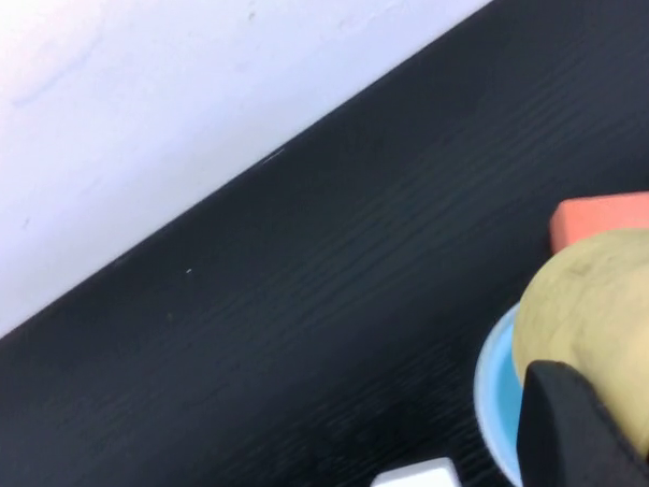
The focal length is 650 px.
Depth estimate for the spot at x=288, y=161, please.

37.3 cm.

Can you tell how far the spot at x=156, y=395 is from the camera?

35.5 cm.

Work out how far the spot at x=70, y=118 is from the camera's viewpoint.

28.2 cm.

Report the depth value at the spot at x=250, y=381.

34.5 cm.

Determine whether the spot at x=184, y=402 is positioned at a distance of less than 62 cm from the camera.

Yes.

